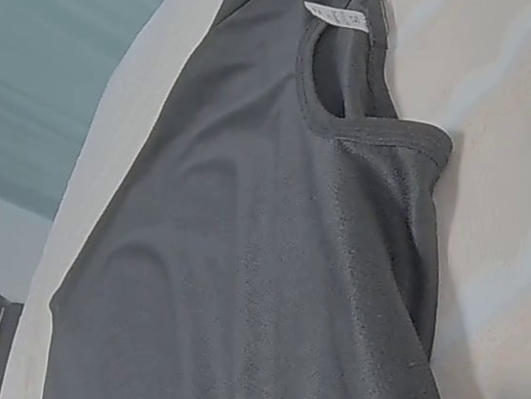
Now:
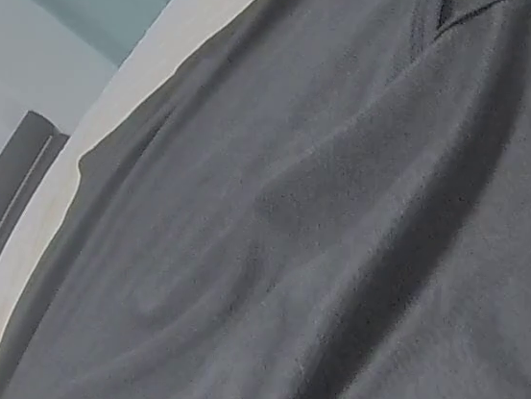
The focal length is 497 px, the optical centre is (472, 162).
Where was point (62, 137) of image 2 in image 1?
[15, 305]
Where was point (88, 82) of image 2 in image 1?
[27, 242]
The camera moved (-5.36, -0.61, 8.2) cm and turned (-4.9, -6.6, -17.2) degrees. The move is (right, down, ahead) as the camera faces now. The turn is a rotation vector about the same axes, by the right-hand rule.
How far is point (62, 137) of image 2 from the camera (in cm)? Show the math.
Match in image 1: (15, 305)
Lens distortion: too large to triangulate
Estimated depth ~ 190.8 cm
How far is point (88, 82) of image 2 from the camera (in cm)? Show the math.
Match in image 1: (27, 242)
Lens distortion: too large to triangulate
Estimated depth ~ 209.4 cm
